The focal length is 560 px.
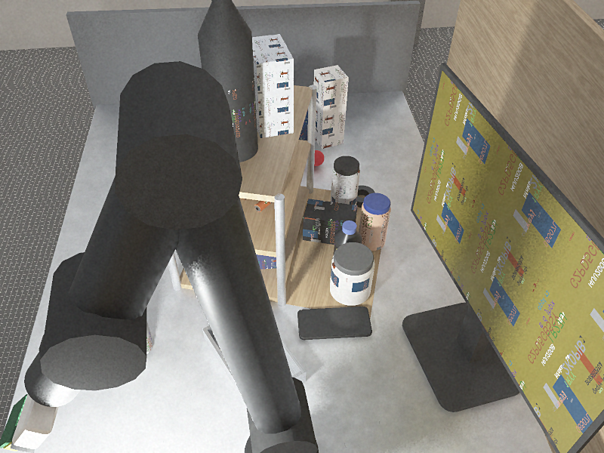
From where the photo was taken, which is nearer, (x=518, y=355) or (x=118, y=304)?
(x=118, y=304)

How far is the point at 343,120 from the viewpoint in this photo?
60.43 inches

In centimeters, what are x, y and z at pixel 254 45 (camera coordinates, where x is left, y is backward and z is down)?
(8.7, -102.9, -33.3)

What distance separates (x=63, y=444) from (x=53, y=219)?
5.038 feet

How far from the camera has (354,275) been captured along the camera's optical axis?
3.692ft

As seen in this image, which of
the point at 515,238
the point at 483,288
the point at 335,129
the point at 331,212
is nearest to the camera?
the point at 515,238

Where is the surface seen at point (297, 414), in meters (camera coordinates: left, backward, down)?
(0.007, -0.808, 0.273)

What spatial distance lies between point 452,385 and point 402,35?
3.464ft

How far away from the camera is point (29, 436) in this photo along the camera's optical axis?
2.026 ft

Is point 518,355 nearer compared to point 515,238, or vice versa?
point 515,238

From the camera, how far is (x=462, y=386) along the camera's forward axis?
105.5cm

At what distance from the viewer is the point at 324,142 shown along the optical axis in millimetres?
1563

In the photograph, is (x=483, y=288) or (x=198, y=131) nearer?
(x=198, y=131)

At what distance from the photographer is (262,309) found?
0.609 meters

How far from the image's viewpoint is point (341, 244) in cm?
119.9

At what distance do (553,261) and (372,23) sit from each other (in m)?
1.082

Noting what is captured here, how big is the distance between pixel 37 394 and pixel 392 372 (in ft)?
2.199

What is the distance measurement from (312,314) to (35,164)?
76.48 inches

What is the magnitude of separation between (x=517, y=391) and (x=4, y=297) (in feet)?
5.883

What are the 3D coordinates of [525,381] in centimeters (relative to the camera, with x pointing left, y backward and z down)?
(-35.4, -88.3, 24.6)

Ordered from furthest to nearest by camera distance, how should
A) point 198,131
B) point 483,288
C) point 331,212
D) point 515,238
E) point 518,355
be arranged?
point 331,212 → point 483,288 → point 518,355 → point 515,238 → point 198,131

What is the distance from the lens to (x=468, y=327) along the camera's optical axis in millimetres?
1064

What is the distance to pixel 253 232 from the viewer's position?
112.2 cm
